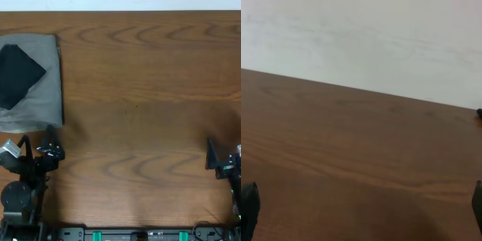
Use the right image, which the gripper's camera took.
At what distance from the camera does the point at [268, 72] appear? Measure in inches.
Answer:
25.5 inches from the camera.
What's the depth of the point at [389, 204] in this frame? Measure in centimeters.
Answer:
29.4 centimeters, roughly.
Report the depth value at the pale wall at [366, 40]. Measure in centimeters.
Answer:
I'd say 55.3 centimeters.
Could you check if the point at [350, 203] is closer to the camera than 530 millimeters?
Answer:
Yes.
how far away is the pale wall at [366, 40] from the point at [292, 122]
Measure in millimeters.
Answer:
The distance is about 281 millimeters.
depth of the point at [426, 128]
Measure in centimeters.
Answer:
Close to 47.6 centimeters.
